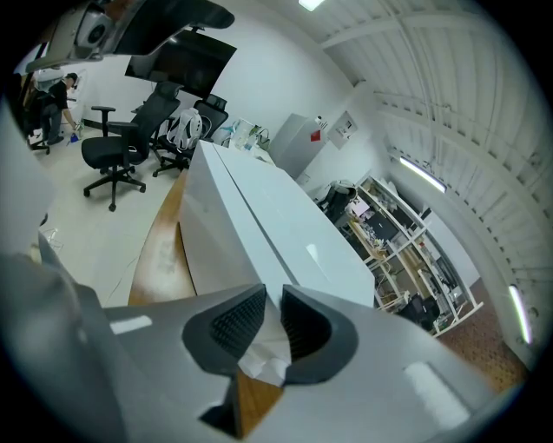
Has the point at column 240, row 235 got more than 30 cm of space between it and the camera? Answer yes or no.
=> No
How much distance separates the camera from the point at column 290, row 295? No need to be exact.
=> Around 9 cm.
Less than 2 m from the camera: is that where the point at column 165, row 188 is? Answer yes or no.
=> Yes
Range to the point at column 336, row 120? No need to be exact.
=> It's 190 cm away.
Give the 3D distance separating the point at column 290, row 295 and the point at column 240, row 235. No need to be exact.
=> They're about 7 cm apart.
